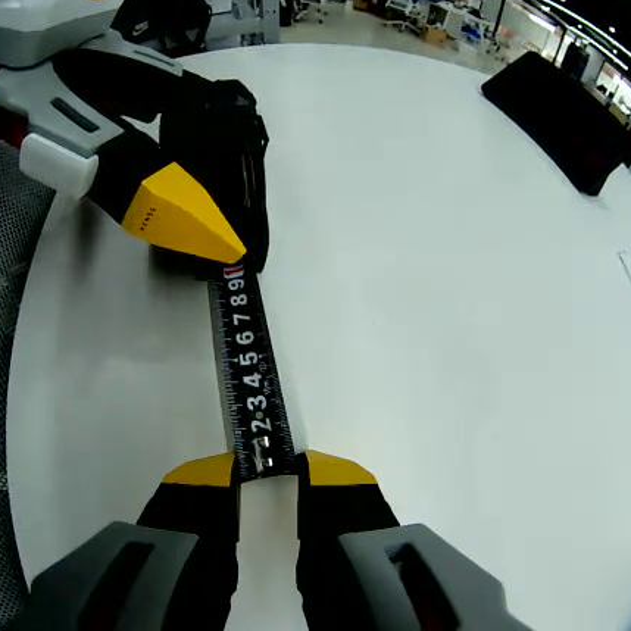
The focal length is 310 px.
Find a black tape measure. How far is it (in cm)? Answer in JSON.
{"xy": [255, 409], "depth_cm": 11.4}
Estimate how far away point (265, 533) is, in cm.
10.7
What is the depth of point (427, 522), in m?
0.104
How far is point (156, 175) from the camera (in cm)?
11.1
